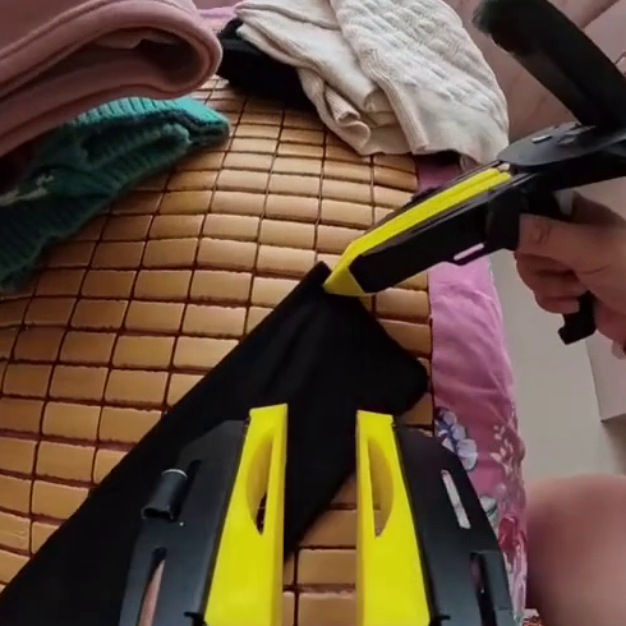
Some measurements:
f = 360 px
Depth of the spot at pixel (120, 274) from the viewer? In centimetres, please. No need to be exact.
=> Close to 25cm.
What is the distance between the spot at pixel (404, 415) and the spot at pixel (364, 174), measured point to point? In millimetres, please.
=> ~215mm
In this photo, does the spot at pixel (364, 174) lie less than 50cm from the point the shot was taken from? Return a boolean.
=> True
